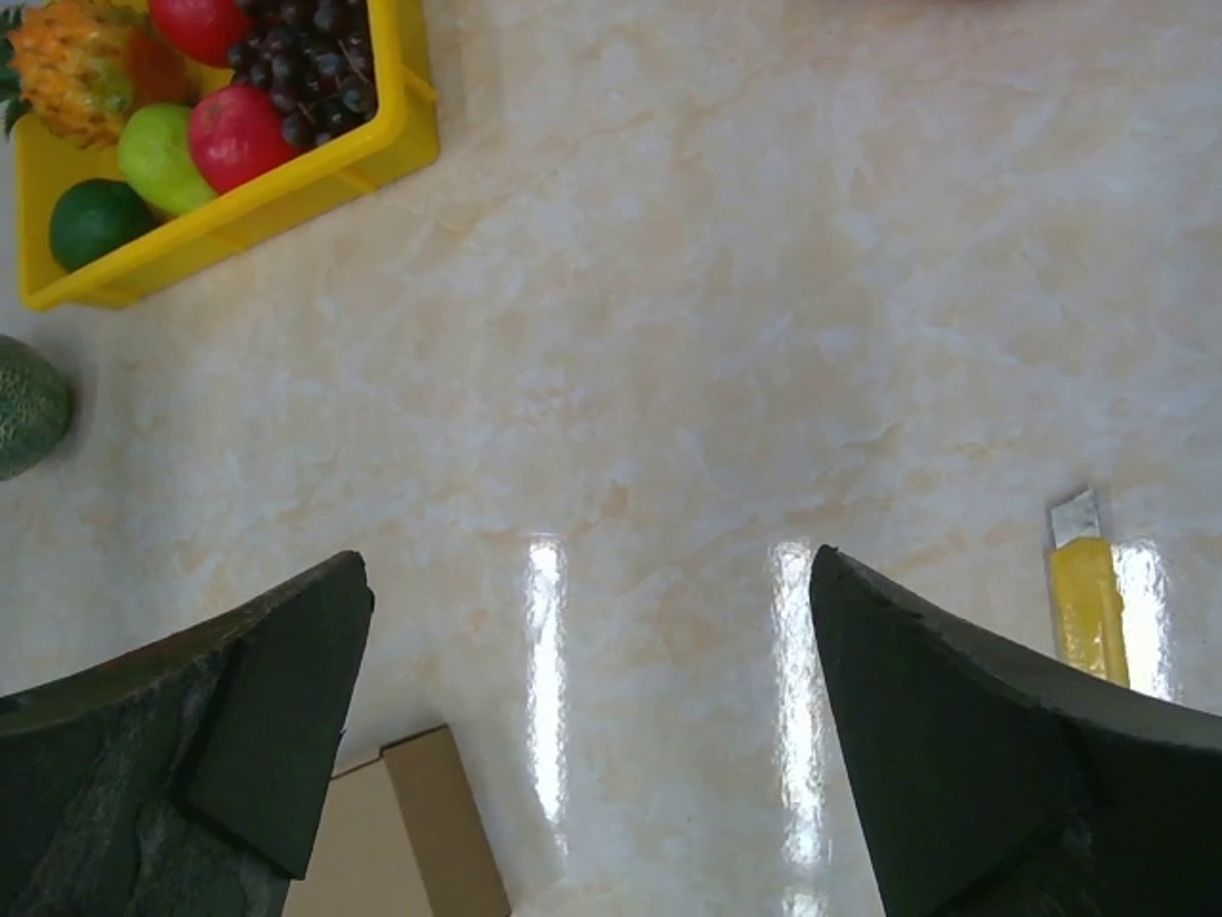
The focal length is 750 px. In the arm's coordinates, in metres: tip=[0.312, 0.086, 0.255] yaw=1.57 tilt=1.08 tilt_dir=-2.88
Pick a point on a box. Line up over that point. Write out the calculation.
Box: pixel (401, 849)
Going straight down, the gripper lands at: (810, 572)
Gap right in the image ≈ -0.199 m
Gap up in the image ≈ -0.141 m
Image right, in the arm's axes = (cos(yaw), sin(yaw)) = (cos(1.57), sin(1.57)) = (0.001, 1.000)
Image up, in the arm's axes = (-sin(yaw), cos(yaw)) = (-1.000, 0.001)
Move = gap right × image right + gap up × image up = -0.199 × (0.001, 1.000) + (-0.141) × (-1.000, 0.001) = (0.141, -0.199) m
Goal = tip + move = (0.312, 0.086) + (0.141, -0.199) = (0.453, -0.113) m
Length of the move = √(0.141² + (-0.199)²) = 0.244 m
Lined up to begin with (within 0.02 m)? 0.244 ≥ 0.02, so no
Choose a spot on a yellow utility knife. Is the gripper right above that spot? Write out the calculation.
Yellow utility knife: pixel (1083, 574)
Going straight down, the gripper lands at: (810, 572)
Gap right in the image ≈ 0.115 m
Gap up in the image ≈ -0.001 m
Image right, in the arm's axes = (cos(yaw), sin(yaw)) = (cos(1.57), sin(1.57)) = (0.001, 1.000)
Image up, in the arm's axes = (-sin(yaw), cos(yaw)) = (-1.000, 0.001)
Move = gap right × image right + gap up × image up = 0.115 × (0.001, 1.000) + (-0.001) × (-1.000, 0.001) = (0.001, 0.115) m
Goal = tip + move = (0.312, 0.086) + (0.001, 0.115) = (0.313, 0.201) m
Length of the move = √(0.001² + 0.115²) = 0.115 m
Lined up (within 0.02 m)? 0.115 ≥ 0.02, so no
